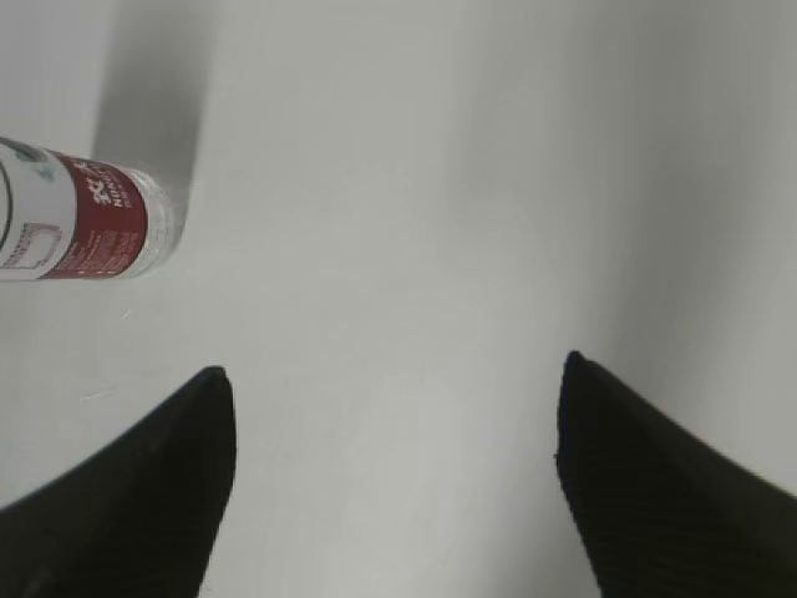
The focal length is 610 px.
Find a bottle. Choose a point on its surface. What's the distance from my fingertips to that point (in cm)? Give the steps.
Where the fingertips would meet: at (395, 405), depth: about 12.1 cm
Bottle: at (79, 218), depth: about 27.6 cm
Ahead = object depth - fingertip depth = 27.6 - 12.1 = 15.5 cm
Right of the fingertips: about -14.3 cm
Down from the fingertips: about -5.2 cm
Total distance = sqrt(ahead^2 + right^2 + down^2) = sqrt(15.5^2 + (-14.3)^2 + (-5.2)^2) = 21.7 cm
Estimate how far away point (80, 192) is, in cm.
27.9
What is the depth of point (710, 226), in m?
0.302
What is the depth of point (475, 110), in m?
0.318
